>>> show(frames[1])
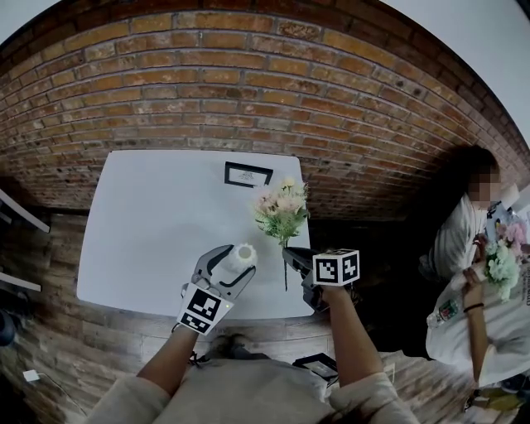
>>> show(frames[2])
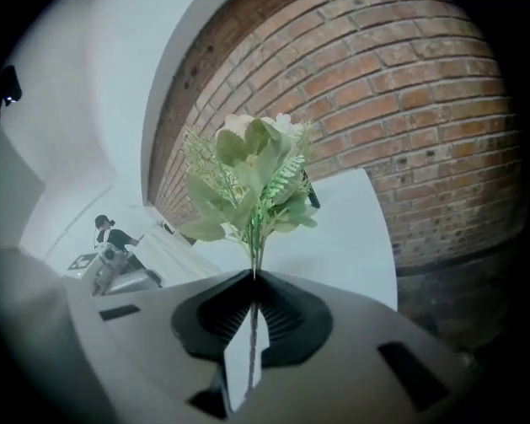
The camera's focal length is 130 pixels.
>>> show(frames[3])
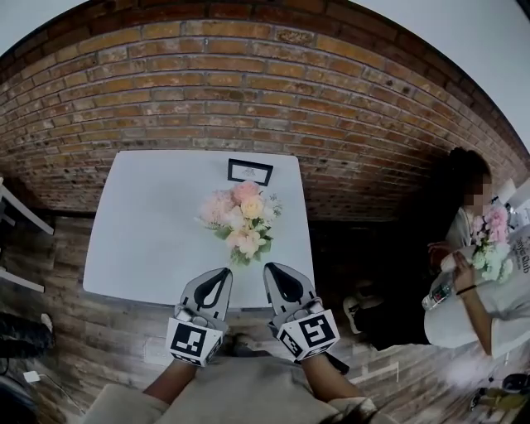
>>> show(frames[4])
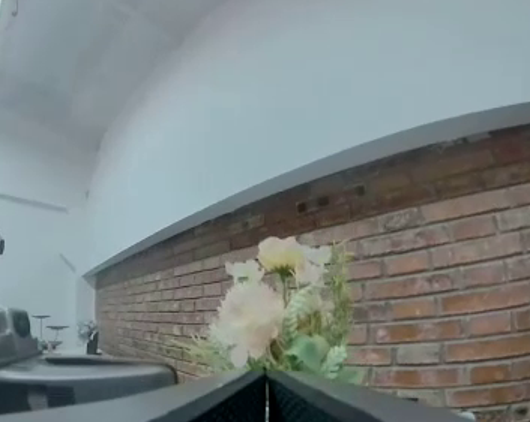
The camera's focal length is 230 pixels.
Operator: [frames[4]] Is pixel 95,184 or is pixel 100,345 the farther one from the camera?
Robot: Pixel 95,184.
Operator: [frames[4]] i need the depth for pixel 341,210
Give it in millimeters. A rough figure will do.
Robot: About 657 millimeters.
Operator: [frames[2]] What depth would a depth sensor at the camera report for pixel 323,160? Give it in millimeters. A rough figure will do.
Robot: About 392 millimeters.
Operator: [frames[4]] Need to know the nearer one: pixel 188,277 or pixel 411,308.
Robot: Pixel 411,308.
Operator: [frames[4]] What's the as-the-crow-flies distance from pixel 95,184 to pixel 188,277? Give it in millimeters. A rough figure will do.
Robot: About 1892 millimeters.
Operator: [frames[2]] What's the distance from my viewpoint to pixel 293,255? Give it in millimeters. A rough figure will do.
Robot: About 271 millimeters.
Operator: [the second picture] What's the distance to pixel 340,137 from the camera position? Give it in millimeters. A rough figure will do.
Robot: About 321 millimeters.
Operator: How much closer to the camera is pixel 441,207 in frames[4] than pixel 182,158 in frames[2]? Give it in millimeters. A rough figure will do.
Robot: 167 millimeters.
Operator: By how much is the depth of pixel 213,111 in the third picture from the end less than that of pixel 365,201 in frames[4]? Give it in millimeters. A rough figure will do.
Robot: 219 millimeters.
